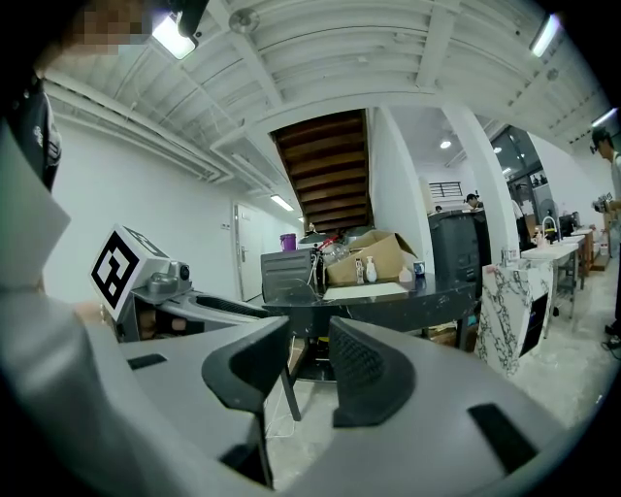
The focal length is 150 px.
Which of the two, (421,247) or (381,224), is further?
(381,224)

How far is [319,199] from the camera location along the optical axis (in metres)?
2.607

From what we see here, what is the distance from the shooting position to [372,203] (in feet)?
9.330

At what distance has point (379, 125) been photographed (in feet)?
4.683

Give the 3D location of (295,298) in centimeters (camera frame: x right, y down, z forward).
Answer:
(-8.7, 28.9, 77.9)

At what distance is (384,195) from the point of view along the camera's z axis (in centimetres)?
197.4

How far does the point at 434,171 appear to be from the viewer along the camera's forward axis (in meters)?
3.604

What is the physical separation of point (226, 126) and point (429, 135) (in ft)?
12.953

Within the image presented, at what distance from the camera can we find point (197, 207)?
75.17 inches

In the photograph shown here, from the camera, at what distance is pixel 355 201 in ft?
8.528

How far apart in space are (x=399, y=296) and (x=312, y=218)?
2.589 meters

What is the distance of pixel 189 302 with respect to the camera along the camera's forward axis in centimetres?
11.1

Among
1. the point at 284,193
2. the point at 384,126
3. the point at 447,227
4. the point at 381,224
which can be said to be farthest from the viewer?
the point at 284,193

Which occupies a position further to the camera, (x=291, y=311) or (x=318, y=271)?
(x=318, y=271)

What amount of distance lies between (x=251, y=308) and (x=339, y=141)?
2.266 metres

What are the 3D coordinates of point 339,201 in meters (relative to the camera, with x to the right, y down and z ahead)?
(0.522, -0.839, 2.671)

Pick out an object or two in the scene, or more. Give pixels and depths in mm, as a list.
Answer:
- bottles (371,271): 948 mm

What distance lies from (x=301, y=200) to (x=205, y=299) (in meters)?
2.594
